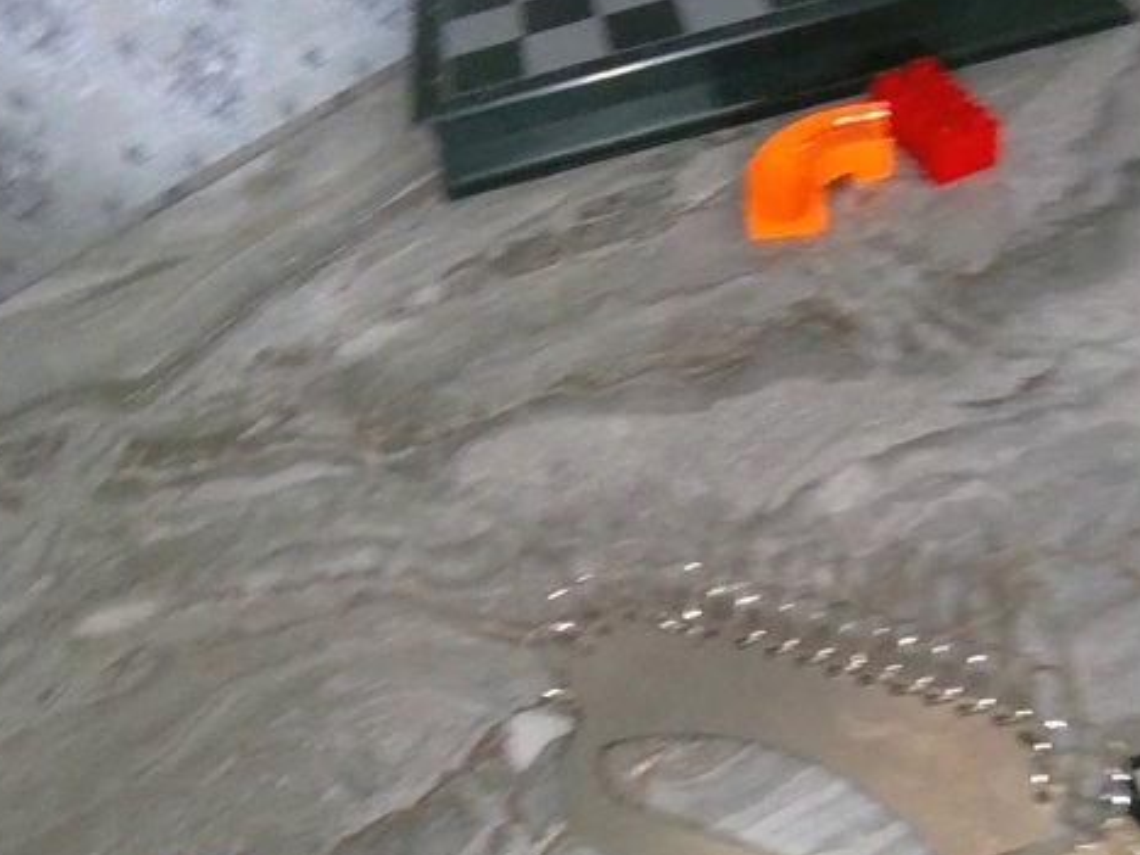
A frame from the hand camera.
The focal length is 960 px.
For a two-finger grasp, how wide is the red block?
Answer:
About 36 millimetres.
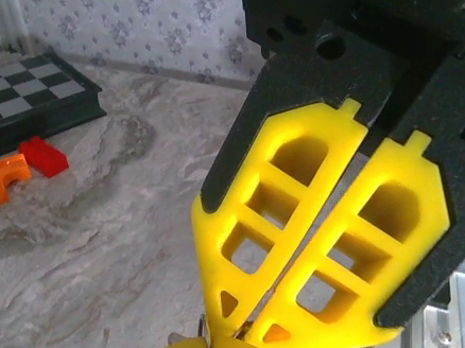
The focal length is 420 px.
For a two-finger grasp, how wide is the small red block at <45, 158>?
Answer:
About 35 millimetres.
